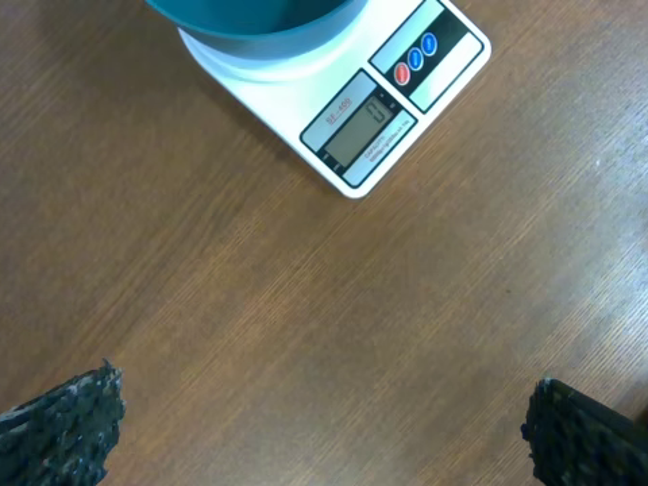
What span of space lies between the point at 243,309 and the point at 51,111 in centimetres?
21.7

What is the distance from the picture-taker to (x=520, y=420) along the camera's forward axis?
0.31 meters

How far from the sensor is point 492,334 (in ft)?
1.03

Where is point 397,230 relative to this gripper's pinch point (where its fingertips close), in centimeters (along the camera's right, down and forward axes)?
(5.3, -4.3, 22.7)

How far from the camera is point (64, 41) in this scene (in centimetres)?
34.7

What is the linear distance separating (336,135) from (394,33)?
0.276 ft

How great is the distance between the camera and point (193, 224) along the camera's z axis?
1.086 ft

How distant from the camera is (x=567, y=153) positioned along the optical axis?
31.9 cm

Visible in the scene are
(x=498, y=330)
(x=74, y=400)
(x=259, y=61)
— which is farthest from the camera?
(x=498, y=330)

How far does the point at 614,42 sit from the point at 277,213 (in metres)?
0.28

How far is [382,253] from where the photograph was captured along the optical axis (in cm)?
32.2

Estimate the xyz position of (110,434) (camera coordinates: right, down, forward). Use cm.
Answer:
(-4.5, 4.0, 9.3)

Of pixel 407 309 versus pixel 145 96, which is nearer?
pixel 407 309

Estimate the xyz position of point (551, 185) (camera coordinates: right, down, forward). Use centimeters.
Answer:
(16.8, -4.2, 31.8)

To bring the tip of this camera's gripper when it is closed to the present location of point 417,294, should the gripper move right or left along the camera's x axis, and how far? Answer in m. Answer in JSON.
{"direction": "right", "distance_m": 0.068}

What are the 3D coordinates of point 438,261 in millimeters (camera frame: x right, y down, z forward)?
(83, 13, 319)

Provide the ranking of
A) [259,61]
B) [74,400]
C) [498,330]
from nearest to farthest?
1. [74,400]
2. [259,61]
3. [498,330]

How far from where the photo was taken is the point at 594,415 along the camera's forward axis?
76mm

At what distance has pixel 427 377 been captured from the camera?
12.39 inches

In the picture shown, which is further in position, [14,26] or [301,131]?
[14,26]

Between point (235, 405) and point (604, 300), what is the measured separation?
0.914 feet

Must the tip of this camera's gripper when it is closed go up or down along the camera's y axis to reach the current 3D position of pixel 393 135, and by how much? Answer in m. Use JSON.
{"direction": "up", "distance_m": 0.110}

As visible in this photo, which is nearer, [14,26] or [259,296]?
[259,296]

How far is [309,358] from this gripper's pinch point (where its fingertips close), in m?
0.23

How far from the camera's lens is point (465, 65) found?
31.2 cm
